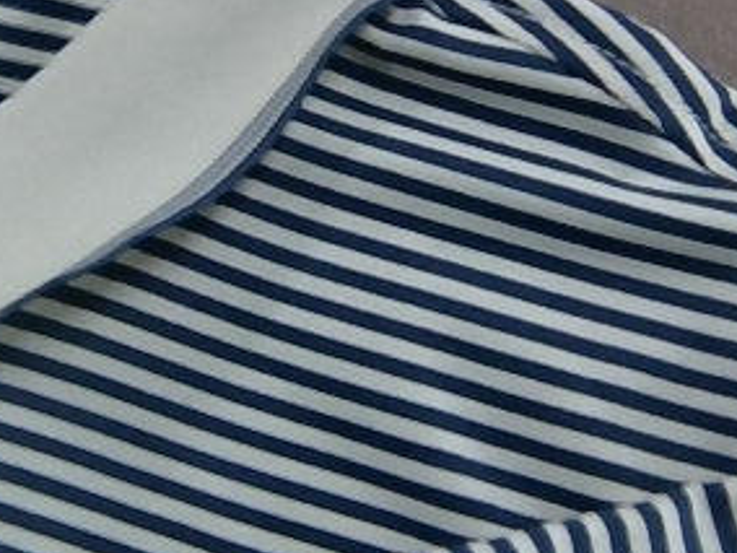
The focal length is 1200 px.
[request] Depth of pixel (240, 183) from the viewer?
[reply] 20.9 centimeters
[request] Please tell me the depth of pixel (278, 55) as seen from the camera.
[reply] 20.5 centimeters
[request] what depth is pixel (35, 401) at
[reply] 20.2 centimeters
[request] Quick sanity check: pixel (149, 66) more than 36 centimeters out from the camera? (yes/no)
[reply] no
